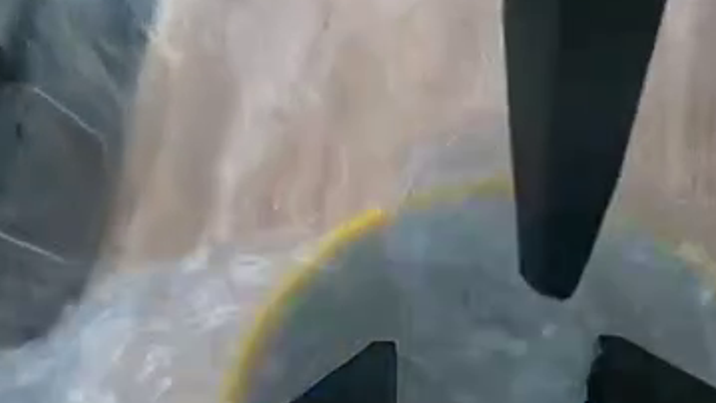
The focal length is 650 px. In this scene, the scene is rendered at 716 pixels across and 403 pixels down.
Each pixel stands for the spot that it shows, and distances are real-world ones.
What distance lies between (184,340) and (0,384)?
60mm

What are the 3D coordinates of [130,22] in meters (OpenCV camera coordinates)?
(-0.081, -0.064, 0.251)

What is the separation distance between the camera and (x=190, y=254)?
216 mm

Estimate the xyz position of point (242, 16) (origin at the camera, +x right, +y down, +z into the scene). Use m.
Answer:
(-0.041, -0.066, 0.246)

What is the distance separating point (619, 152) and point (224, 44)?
7.72 inches

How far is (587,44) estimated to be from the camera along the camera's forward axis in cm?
6.6

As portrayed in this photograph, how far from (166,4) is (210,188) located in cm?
7.6

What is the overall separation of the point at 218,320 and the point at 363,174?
0.07 metres

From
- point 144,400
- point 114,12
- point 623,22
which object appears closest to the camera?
point 623,22

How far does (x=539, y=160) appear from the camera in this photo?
0.229 ft

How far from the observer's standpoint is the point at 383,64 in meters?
0.23

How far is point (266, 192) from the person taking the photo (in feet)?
0.72

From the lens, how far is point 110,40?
24.8cm

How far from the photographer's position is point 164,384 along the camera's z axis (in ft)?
0.67

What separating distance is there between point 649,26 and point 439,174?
0.487 feet

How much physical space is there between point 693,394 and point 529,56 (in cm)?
4.7

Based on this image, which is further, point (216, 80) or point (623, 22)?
point (216, 80)

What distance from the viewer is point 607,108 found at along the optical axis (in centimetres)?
6.7

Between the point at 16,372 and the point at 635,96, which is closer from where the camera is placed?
the point at 635,96

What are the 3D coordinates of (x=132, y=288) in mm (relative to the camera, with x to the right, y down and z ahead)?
(-72, 28, 216)

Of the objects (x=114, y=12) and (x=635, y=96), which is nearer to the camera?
(x=635, y=96)

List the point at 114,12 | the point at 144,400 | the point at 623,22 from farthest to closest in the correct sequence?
the point at 114,12 → the point at 144,400 → the point at 623,22

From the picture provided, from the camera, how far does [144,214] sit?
0.22m
